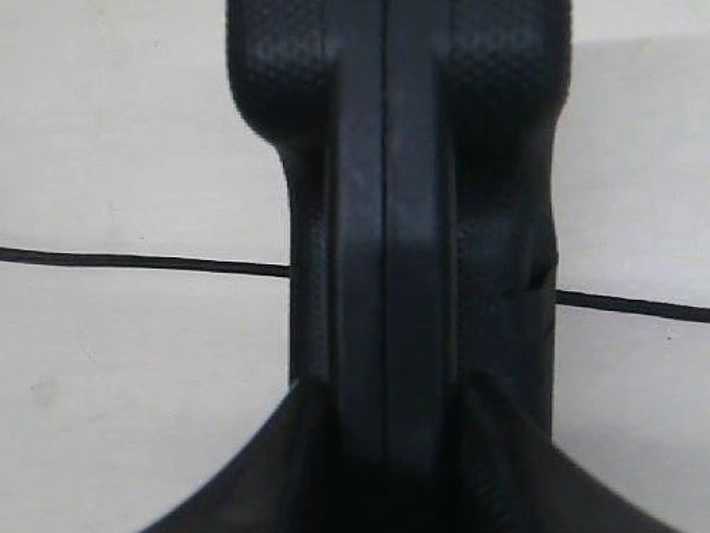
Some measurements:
- further back: the point at (x=21, y=194) or the point at (x=576, y=249): point at (x=21, y=194)
- farther target (the point at (x=108, y=526), the point at (x=320, y=135)): point at (x=108, y=526)
- the point at (x=64, y=303) camera depth (cm): 37.8
- the point at (x=108, y=526) distance from the point at (x=21, y=194) (cm): 18.4
- the point at (x=116, y=511) z distance from camera (cm): 36.2
- camera depth of the point at (x=204, y=157) (cm): 36.3
